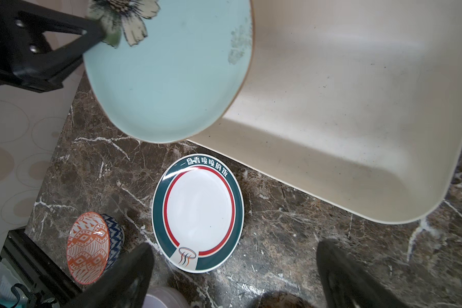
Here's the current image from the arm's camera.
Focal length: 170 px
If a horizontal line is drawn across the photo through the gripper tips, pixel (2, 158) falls above it.
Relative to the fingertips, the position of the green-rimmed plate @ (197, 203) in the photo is higher.
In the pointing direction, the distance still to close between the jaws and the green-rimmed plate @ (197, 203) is 178mm.
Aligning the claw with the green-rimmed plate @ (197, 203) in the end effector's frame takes 66mm left and 129mm down.
